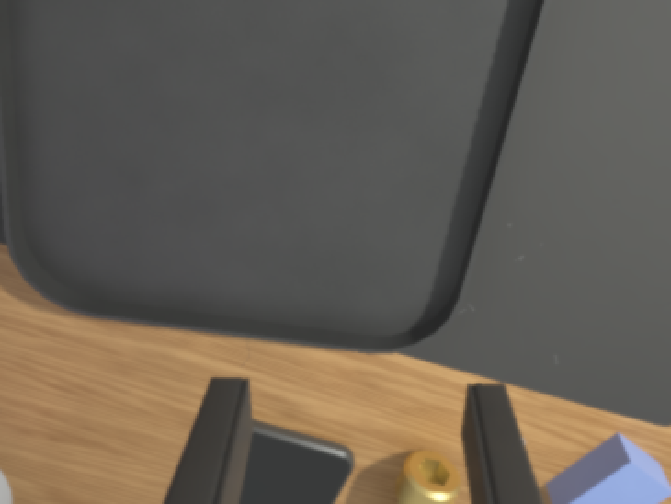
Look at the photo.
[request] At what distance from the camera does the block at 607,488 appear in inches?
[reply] 14.1 inches
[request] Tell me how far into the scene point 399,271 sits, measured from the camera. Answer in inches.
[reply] 12.3 inches
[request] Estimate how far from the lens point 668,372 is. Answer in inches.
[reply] 13.5 inches
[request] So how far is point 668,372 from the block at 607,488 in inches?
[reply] 2.7 inches
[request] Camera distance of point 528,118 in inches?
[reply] 10.8 inches
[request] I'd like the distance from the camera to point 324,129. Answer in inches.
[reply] 10.9 inches
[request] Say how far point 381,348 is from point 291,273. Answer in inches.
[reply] 2.2 inches
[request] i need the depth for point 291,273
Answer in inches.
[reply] 12.4 inches
